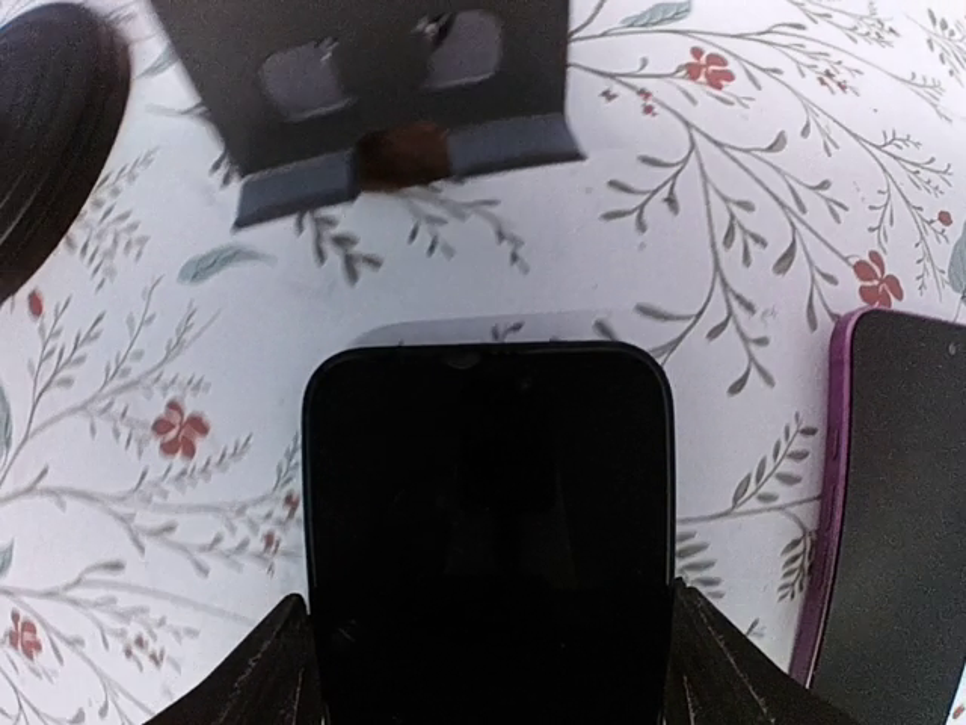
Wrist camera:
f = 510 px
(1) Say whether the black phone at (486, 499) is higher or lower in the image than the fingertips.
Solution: The black phone at (486, 499) is higher in the image.
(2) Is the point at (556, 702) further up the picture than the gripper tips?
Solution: No.
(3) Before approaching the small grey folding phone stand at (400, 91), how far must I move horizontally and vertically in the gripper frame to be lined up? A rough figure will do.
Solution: Go 1 inch to the left and 4 inches up.
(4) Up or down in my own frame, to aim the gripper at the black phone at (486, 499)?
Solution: To aim directly at the black phone at (486, 499), the end effector must shift, in its own frame, up.
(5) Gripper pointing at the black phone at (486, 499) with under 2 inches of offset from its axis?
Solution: Yes
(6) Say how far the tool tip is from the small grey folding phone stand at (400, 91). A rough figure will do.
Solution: Estimated at 4 inches.
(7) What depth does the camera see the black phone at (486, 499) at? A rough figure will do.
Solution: Depth: 4 inches.
